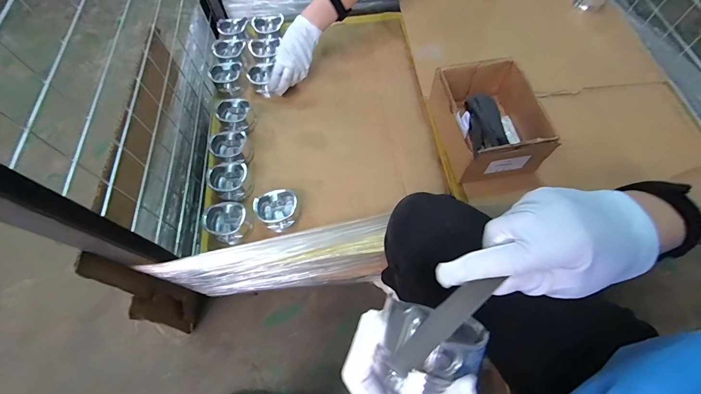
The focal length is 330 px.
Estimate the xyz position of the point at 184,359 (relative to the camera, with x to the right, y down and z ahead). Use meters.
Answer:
(-0.394, 0.385, 0.782)

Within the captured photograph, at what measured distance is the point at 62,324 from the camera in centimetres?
87.6

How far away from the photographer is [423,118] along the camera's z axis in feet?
2.284

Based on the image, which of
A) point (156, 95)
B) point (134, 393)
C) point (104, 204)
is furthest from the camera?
point (134, 393)

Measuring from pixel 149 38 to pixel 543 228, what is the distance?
63.0 centimetres

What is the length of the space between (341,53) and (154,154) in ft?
1.691

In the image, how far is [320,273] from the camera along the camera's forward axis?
63.4 centimetres

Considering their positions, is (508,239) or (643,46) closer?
(508,239)

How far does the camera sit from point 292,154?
0.691 m

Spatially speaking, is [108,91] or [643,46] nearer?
[643,46]

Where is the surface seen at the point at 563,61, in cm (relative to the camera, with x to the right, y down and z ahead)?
(49.2, -31.3, 76.2)

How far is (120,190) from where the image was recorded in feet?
1.453

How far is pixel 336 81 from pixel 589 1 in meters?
0.619

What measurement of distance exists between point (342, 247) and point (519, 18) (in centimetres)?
68.5

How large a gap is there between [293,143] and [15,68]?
4.603 ft

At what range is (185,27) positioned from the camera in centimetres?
69.0

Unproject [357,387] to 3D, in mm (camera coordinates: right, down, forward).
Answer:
(5, 138, 239)

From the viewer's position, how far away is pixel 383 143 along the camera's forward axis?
2.307ft

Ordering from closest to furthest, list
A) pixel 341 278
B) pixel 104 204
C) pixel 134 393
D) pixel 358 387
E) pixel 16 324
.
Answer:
pixel 358 387, pixel 104 204, pixel 341 278, pixel 134 393, pixel 16 324

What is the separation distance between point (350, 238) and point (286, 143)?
27.7 cm

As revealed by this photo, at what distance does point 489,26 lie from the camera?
81.9 cm

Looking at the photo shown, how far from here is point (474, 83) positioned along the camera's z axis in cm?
64.7

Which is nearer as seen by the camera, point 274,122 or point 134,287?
point 134,287
